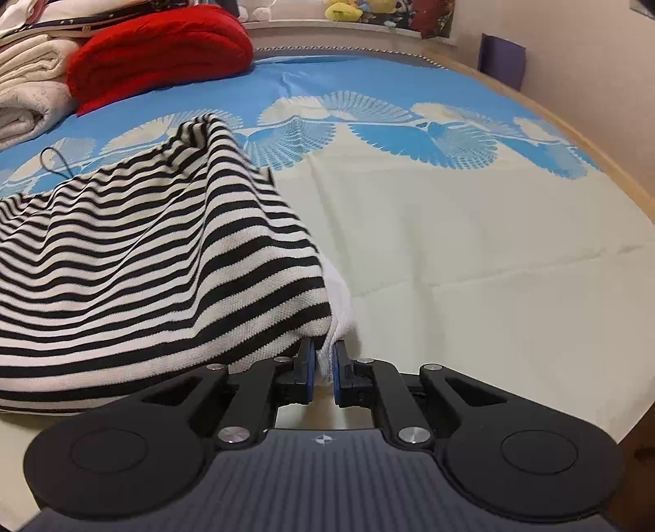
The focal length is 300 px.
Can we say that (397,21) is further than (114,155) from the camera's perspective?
Yes

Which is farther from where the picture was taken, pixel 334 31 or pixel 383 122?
pixel 334 31

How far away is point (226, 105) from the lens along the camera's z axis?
0.542 metres

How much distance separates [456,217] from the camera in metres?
0.308

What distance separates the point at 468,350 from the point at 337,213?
178mm

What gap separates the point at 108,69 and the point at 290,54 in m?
0.656

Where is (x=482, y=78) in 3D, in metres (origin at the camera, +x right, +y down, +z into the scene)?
(0.589, -0.722, 0.851)

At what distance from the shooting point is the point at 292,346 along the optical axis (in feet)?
0.419

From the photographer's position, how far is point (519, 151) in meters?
0.466

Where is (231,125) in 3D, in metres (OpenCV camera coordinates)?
(-0.158, -0.254, 0.465)

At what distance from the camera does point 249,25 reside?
0.957 m

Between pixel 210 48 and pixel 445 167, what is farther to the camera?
pixel 210 48

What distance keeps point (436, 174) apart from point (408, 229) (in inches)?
5.21

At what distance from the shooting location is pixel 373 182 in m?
0.343

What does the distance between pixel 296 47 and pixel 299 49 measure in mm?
61

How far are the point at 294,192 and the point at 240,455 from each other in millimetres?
302

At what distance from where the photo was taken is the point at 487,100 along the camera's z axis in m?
0.698

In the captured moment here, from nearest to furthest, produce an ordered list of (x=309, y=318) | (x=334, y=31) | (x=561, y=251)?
(x=309, y=318) < (x=561, y=251) < (x=334, y=31)

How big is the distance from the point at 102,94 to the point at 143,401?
1.011m

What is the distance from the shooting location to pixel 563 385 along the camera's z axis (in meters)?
0.180

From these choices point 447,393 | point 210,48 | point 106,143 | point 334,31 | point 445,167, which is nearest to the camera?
point 447,393

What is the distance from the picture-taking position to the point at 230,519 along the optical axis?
0.112 ft

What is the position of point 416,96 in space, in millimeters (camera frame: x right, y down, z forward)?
(223, -426, 623)
